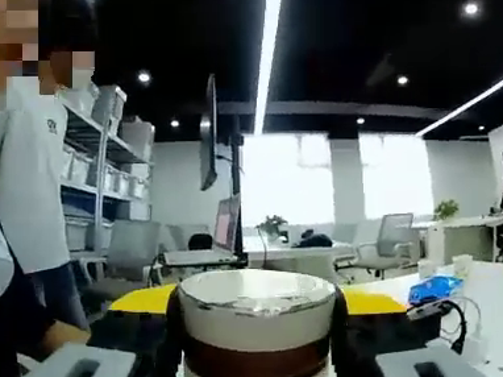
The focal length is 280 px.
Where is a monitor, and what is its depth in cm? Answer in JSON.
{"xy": [228, 208], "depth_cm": 112.1}
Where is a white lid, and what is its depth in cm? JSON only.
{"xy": [221, 311], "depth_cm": 8.2}
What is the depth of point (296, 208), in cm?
467.8
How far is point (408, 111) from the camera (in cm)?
413.1
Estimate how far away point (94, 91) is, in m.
2.006
